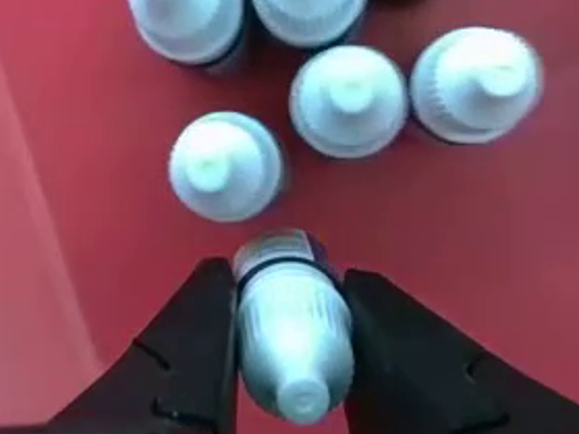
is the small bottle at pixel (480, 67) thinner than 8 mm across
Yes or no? No
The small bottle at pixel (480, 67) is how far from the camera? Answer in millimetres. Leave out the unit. 92
